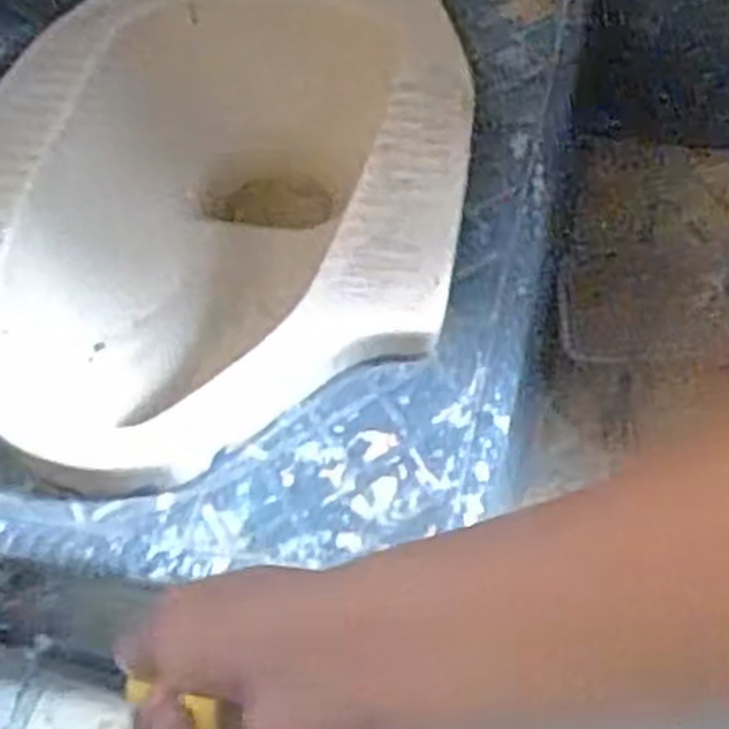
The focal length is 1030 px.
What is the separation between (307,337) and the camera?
0.677 meters

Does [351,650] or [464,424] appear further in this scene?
[464,424]

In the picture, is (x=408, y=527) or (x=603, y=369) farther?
(x=603, y=369)

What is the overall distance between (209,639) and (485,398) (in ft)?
1.242

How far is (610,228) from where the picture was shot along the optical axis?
94.9 cm

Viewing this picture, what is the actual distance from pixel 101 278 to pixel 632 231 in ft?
1.579

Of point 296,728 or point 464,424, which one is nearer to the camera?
point 296,728

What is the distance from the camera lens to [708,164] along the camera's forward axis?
1005mm

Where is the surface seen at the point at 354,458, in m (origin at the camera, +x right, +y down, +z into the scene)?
(-0.006, 0.062, 0.679)

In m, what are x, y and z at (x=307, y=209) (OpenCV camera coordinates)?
(-0.052, -0.146, 0.982)

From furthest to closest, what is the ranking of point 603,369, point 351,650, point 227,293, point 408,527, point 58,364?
point 603,369 → point 227,293 → point 58,364 → point 408,527 → point 351,650

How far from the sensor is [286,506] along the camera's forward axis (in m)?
0.666

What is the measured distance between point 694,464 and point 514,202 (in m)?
0.535

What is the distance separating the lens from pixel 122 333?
30.53 inches

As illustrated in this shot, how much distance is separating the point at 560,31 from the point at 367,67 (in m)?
0.181

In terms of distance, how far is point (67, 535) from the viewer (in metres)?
0.669

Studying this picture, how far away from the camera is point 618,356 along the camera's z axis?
91.8cm

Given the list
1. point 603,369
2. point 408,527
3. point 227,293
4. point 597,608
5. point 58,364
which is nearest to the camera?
point 597,608

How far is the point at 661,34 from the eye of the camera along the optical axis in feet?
3.075

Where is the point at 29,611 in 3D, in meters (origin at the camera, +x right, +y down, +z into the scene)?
(-0.246, 0.183, 0.789)

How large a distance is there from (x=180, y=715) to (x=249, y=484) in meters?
0.313

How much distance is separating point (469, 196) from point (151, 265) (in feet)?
0.845

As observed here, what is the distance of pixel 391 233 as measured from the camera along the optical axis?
725mm
